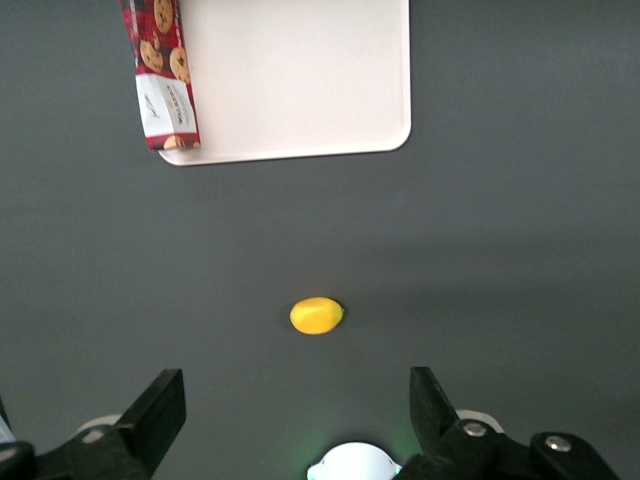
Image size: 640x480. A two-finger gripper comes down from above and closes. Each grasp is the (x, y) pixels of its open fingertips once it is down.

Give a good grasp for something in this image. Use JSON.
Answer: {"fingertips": [[314, 286], [320, 336]]}

